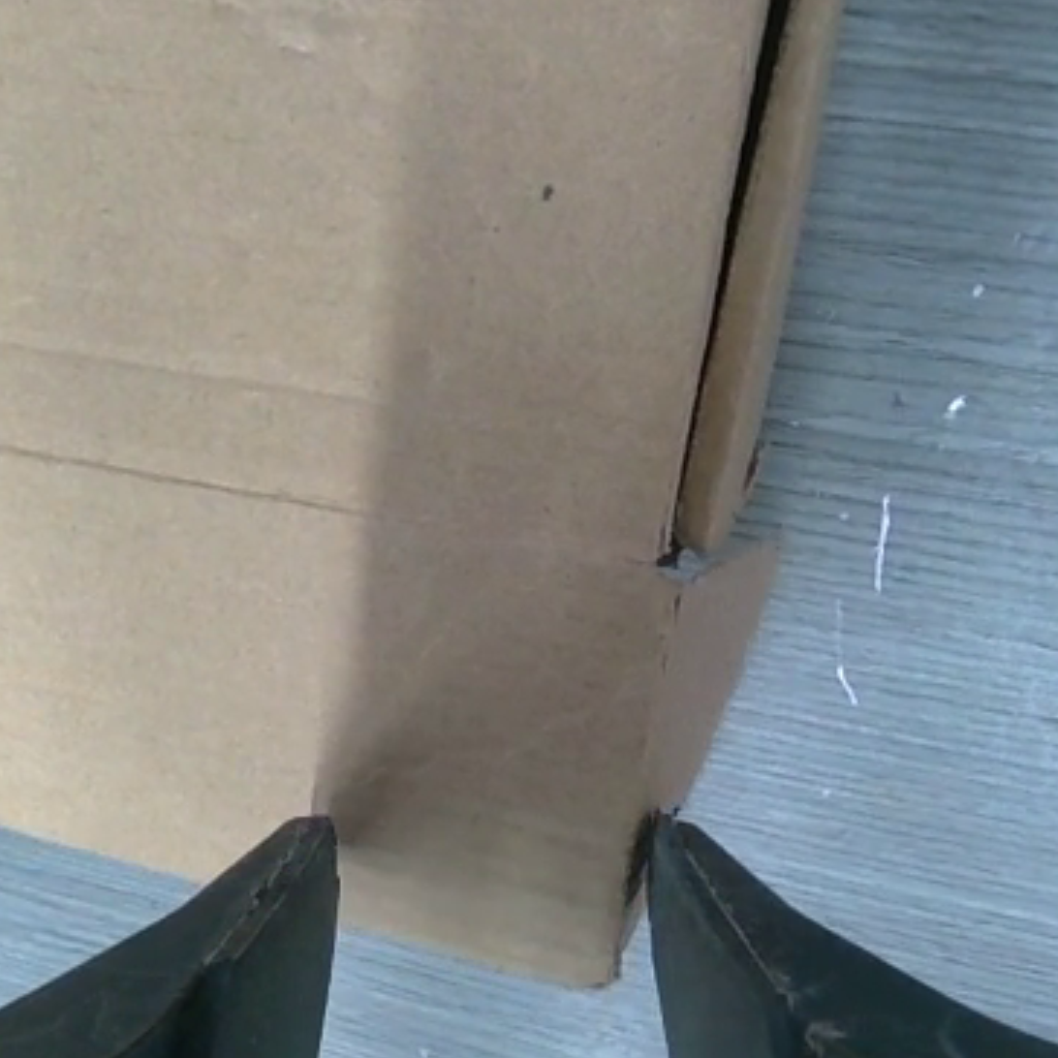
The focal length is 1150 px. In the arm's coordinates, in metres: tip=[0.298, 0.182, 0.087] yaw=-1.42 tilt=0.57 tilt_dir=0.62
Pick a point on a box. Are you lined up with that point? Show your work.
Box: pixel (161, 422)
Going straight down, the gripper lands at: (482, 835)
Gap right in the picture ≈ -0.042 m
Gap up in the picture ≈ 0.052 m
Picture right, in the arm's axes = (cos(yaw), sin(yaw)) = (cos(-1.42), sin(-1.42)) = (0.150, -0.989)
Picture up, in the arm's axes = (-sin(yaw), cos(yaw)) = (0.989, 0.150)
Move = gap right × picture right + gap up × picture up = -0.042 × (0.150, -0.989) + 0.052 × (0.989, 0.150) = (0.045, 0.049) m
Target = tip + move = (0.298, 0.182) + (0.045, 0.049) = (0.343, 0.231) m
Distance to move = √(0.045² + 0.049²) = 0.067 m
Lined up (within 0.02 m)? 0.067 ≥ 0.02, so no
